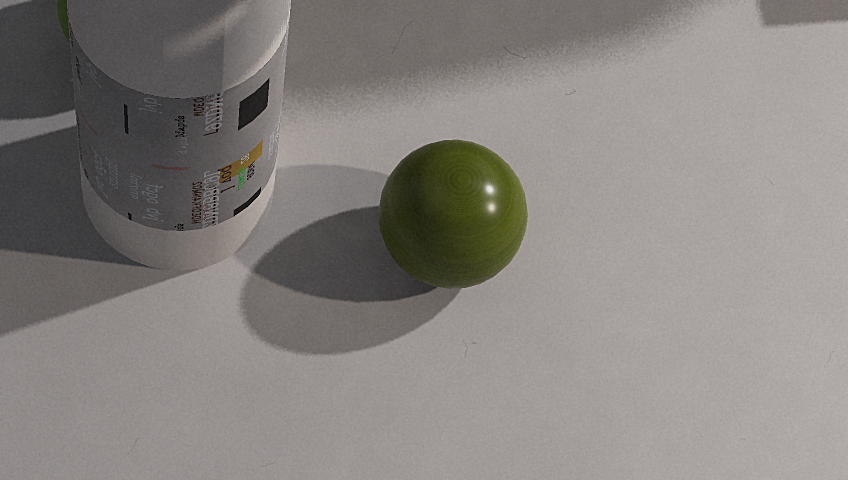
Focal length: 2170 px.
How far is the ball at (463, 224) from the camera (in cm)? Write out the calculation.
Real size ≈ 6.6 cm
Endpoints: (400, 161), (505, 266)
Size in the image = √((505 - 400)² + (266 - 161)²) = 148 px
Distance = focal length · real size / size in the image = 2170 · 6.6 / 148 = 96.8 cm
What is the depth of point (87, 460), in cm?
93.5
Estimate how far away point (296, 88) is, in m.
1.028
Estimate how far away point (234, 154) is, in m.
0.898
